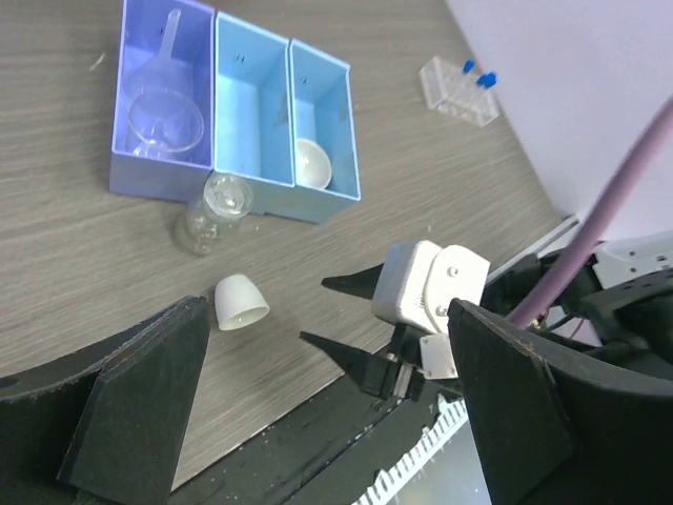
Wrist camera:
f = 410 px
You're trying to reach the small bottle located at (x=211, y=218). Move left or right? left
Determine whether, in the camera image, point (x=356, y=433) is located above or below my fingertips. below
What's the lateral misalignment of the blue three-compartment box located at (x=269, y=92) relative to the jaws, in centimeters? 6.7 left
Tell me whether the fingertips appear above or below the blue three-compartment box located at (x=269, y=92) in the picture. below
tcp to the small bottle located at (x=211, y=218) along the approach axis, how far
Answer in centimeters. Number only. 14.7
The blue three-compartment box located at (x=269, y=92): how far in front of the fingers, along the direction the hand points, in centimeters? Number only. 33.7
